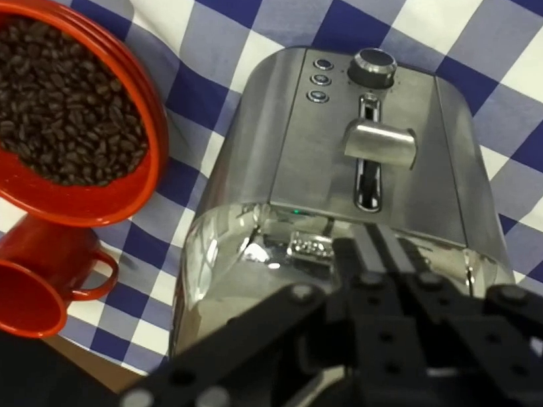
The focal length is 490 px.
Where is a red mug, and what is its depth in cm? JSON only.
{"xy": [54, 257], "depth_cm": 40.2}
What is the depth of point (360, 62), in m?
0.263
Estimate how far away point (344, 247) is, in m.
0.161
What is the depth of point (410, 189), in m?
0.207
